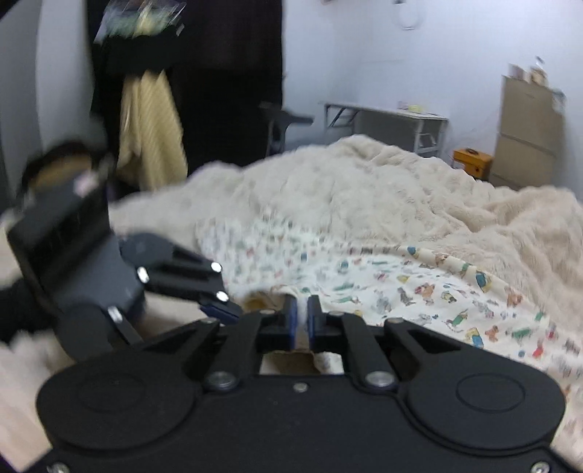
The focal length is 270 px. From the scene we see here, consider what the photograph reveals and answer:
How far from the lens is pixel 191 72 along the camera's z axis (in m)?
1.554

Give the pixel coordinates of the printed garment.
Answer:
(419, 291)

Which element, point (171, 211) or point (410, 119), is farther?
point (410, 119)

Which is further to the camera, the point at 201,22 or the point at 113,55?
the point at 201,22

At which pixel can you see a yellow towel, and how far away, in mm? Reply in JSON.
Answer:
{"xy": [149, 127], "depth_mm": 1128}

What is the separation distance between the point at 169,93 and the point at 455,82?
6.114 ft

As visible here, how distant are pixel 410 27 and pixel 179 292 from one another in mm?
2394

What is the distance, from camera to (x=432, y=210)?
0.670 metres

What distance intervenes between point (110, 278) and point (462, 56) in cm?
217.7

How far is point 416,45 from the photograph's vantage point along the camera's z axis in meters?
1.578

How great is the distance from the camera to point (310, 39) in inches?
80.49

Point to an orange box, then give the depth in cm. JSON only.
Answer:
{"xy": [472, 160], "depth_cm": 131.8}

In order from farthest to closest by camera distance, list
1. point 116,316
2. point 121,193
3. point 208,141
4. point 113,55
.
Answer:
point 208,141, point 121,193, point 113,55, point 116,316

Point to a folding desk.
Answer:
[394, 120]

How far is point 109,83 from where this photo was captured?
3.340 ft

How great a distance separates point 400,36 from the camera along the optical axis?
1.640 meters

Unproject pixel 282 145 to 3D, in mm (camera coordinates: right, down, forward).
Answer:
(-124, -612, 1707)

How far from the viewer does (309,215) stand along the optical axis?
25.71 inches

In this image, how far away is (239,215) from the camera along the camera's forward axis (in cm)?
68.7

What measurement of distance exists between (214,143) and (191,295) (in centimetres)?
195.3

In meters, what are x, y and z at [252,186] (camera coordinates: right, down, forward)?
(-0.145, -0.158, 0.795)
